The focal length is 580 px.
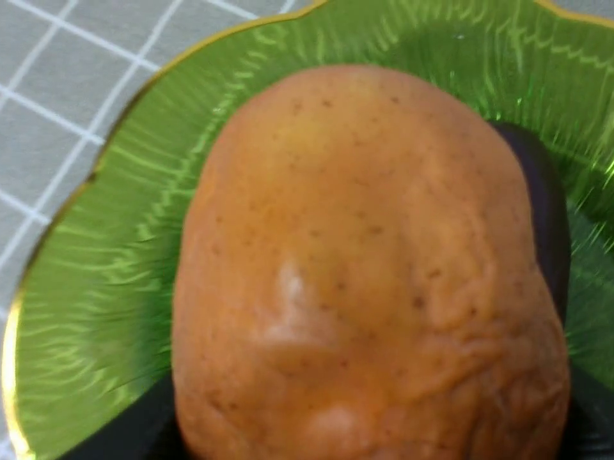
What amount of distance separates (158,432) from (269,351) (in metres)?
0.021

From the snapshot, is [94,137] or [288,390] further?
[94,137]

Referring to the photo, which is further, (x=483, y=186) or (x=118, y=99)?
(x=118, y=99)

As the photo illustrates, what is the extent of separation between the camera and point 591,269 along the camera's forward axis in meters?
0.182

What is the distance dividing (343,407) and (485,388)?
1.8 centimetres

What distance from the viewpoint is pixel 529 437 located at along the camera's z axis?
0.074 meters

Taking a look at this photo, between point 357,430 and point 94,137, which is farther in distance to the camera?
point 94,137

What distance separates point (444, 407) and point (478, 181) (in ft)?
0.100

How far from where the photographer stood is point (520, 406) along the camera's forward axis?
7.3 centimetres

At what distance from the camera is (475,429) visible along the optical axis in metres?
0.069

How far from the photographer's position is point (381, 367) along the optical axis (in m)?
0.069

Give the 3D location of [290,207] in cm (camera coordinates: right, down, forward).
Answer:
(-0.2, -0.3, 7.3)

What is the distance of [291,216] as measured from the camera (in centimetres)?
7.2

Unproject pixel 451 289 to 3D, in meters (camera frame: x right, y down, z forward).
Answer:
(0.018, 0.007, 0.071)

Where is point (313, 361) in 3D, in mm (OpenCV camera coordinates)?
(1, 15, 68)

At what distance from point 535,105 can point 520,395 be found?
0.472ft

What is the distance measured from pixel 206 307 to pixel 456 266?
0.108 ft

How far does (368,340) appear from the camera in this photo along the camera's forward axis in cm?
6.9

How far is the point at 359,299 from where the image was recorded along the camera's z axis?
69mm

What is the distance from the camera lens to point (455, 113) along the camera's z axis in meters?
0.085

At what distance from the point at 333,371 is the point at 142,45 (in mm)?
210
